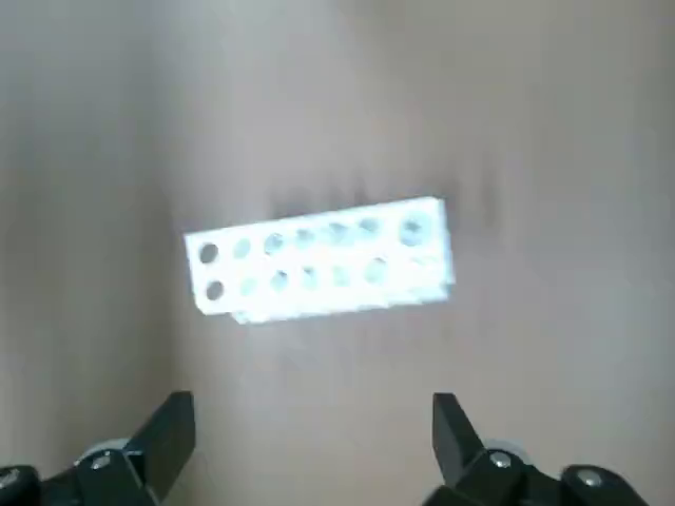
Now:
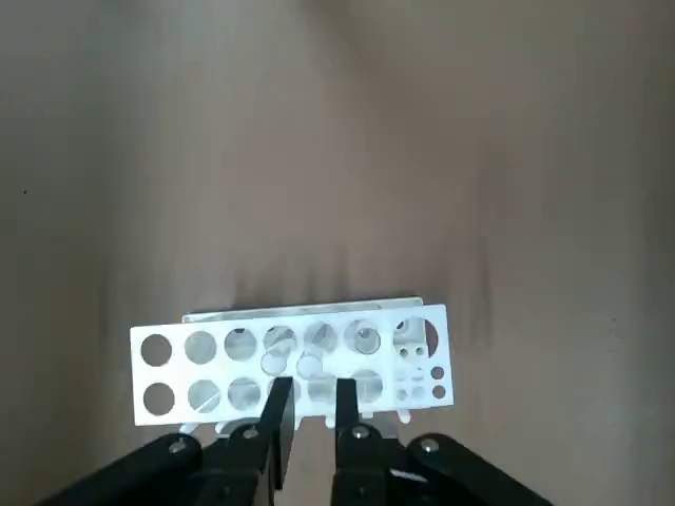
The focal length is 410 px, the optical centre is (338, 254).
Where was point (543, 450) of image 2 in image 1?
[551, 330]
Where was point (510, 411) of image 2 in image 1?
[520, 297]
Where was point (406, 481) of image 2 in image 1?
on the gripper
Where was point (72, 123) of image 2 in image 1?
[122, 74]
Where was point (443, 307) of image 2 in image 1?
[441, 201]
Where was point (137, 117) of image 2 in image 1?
[174, 61]
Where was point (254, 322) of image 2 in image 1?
[282, 223]
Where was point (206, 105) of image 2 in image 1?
[230, 43]
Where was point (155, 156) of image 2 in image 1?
[193, 95]
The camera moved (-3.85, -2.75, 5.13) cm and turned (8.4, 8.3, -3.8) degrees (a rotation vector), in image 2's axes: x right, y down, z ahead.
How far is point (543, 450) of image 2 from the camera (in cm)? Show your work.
Match in image 1: (551, 330)
Lens distortion: small
With the camera's turn undone = (551, 330) rotated by (-8.4, -8.3, 3.8) degrees = (480, 400)
Disparity in x = 480 - 543 = -63 px
Pixels from centre = 480 - 338 = 142 px
Depth = (focal length * move right - pixels from centre * move ahead) / disparity = (410 * (-3.85) - 142 * 5.13) / (-63) = (-1578.5 - 728.46) / (-63) = -2306.96 / (-63) = 36.6 cm
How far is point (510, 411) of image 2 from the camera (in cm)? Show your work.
Match in image 1: (520, 297)
Lens distortion: small
With the camera's turn undone = (520, 297) rotated by (-8.4, -8.3, 3.8) degrees = (452, 365)
Disparity in x = 452 - 510 = -58 px
Pixels from centre = 452 - 338 = 114 px
Depth = (focal length * move right - pixels from centre * move ahead) / disparity = (410 * (-3.85) - 114 * 5.13) / (-58) = (-1578.5 - 584.82) / (-58) = -2163.32 / (-58) = 37.3 cm
